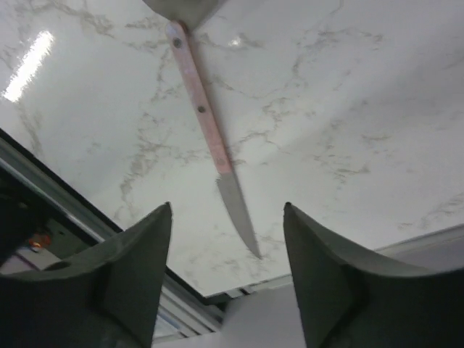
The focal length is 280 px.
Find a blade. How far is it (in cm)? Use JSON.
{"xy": [228, 184], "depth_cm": 25.1}
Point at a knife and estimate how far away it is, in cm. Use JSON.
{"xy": [176, 32], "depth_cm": 17.4}
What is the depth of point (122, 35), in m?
0.191
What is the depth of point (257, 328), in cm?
37.7
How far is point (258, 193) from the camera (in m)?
0.250
